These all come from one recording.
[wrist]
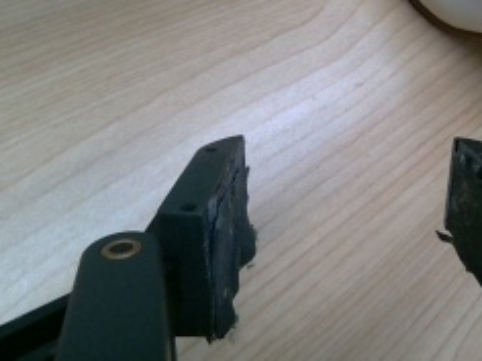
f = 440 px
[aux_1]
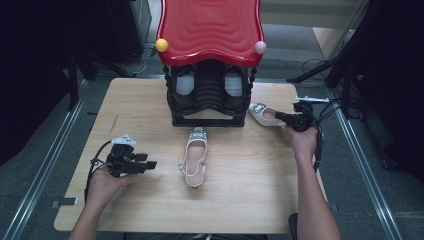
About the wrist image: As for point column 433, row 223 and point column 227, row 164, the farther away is point column 433, row 223.
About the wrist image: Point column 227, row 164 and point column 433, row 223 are 0.091m apart.
